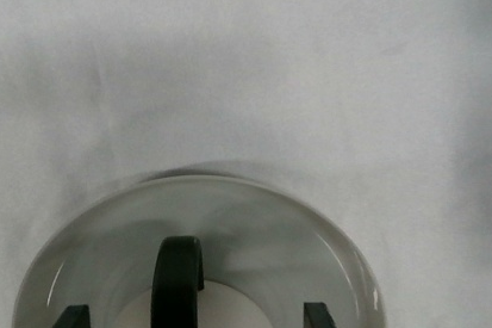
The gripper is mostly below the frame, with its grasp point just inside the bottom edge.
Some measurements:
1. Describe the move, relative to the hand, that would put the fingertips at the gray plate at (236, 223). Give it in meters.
To bring the fingertips to the gray plate at (236, 223), the gripper must move 0.016 m right, 0.019 m up and 0.059 m forward.
